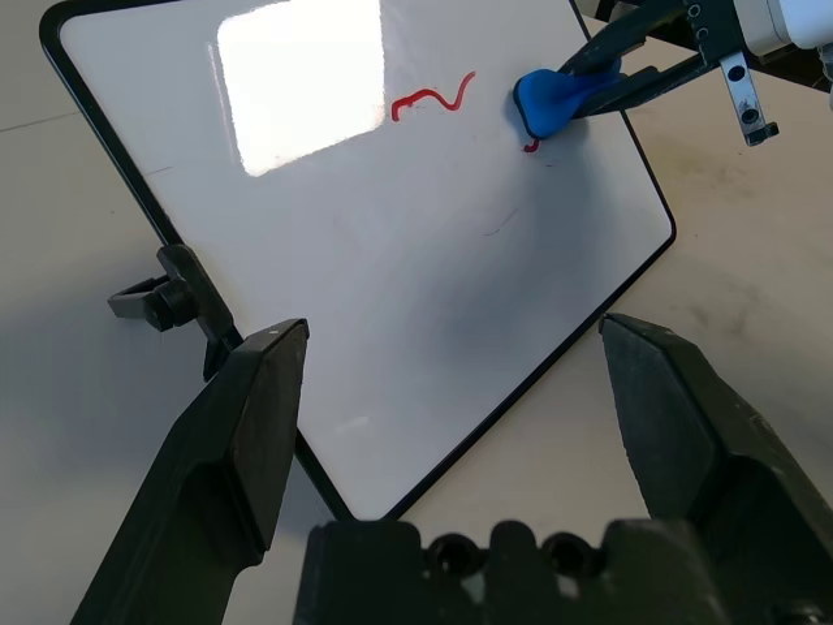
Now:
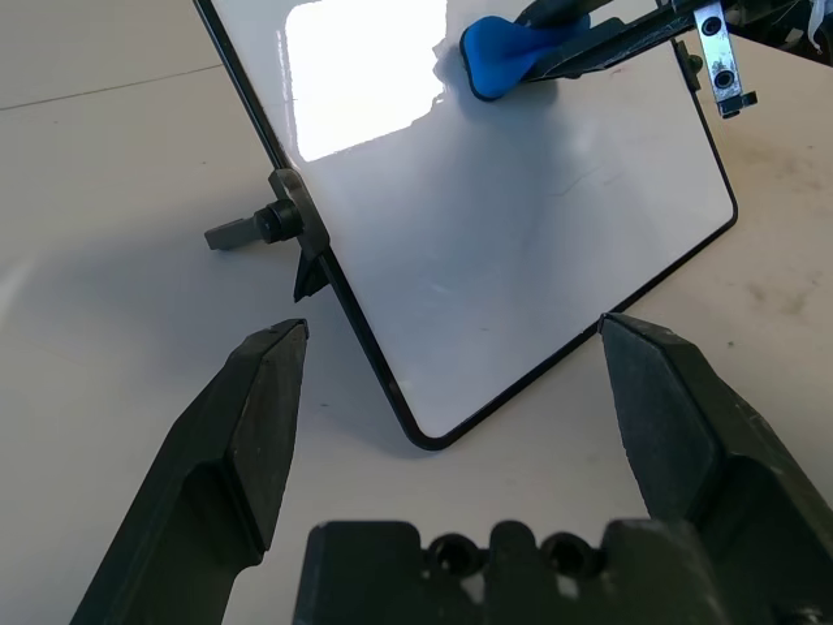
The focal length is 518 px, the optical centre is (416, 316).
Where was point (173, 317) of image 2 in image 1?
[76, 401]
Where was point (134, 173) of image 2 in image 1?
[33, 231]
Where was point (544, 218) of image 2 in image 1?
[477, 261]
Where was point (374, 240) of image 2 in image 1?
[286, 311]
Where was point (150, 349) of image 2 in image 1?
[47, 443]
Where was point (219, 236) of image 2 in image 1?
[123, 305]
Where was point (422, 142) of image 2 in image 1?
[335, 195]
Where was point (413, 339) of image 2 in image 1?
[339, 415]
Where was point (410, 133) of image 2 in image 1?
[321, 187]
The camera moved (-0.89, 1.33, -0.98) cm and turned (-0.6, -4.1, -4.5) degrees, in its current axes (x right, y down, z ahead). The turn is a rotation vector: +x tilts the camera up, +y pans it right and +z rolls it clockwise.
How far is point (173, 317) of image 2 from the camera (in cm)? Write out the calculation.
Match in image 1: (76, 401)
Lens distortion: small
Corrected for the turn = (76, 401) rotated by (0.6, 4.1, 4.5) degrees = (122, 368)
Parallax in x = 122 − 173 = -51 px
Pixels from centre = 122 − 416 = -294 px
Depth = (focal length × move right − pixels from centre × move ahead) / parallax = (518 × (-0.89) − (-294) × (-0.98)) / (-51) = (-461.02 − 288.12) / (-51) = -749.14 / (-51) = 14.7 cm
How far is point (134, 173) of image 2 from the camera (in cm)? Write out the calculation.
Match in image 1: (33, 231)
Lens distortion: small
Corrected for the turn = (33, 231) rotated by (0.6, 4.1, 4.5) degrees = (94, 203)
Parallax in x = 94 − 134 = -40 px
Pixels from centre = 94 − 416 = -322 px
Depth = (focal length × move right − pixels from centre × move ahead) / parallax = (518 × (-0.89) − (-322) × (-0.98)) / (-40) = (-461.02 − 315.56) / (-40) = -776.58 / (-40) = 19.4 cm
